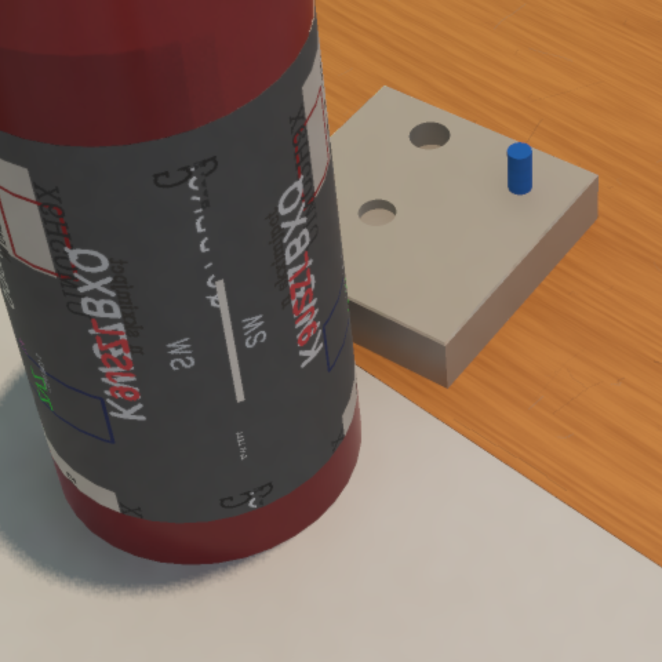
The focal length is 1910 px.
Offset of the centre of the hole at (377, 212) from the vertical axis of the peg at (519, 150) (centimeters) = 3.5 centimetres
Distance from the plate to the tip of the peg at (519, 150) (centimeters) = 1.2 centimetres
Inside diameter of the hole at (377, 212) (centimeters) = 0.9 centimetres
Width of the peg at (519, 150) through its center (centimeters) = 0.6 centimetres
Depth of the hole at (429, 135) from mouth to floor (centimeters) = 0.8 centimetres
